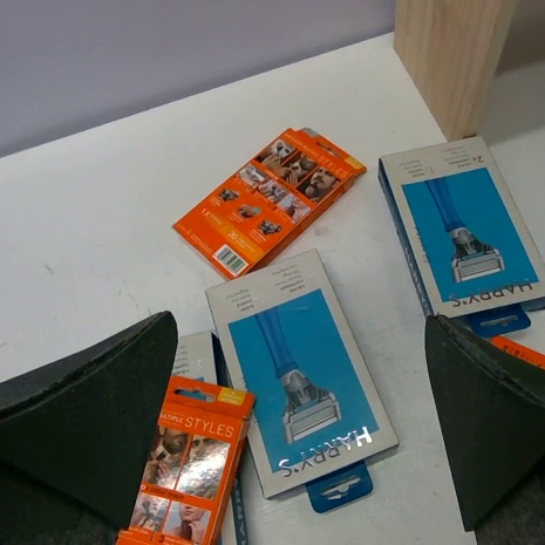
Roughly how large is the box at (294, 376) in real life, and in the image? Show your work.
Physical size ≈ 18.6 cm
Edge pixels: (253, 271), (332, 471)
Size in the image = √((332 - 253)² + (471 - 271)²) = 215 px
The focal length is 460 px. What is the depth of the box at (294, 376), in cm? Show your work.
Depth = focal length × physical size / size in the image = 460 × 18.6 / 215 = 39.8 cm
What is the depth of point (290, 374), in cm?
38.7
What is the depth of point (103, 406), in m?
0.100
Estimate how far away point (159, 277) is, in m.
0.477
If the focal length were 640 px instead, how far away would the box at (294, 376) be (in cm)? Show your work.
Depth = focal length × physical size / size in the image = 640 × 18.6 / 215 = 55.4 cm
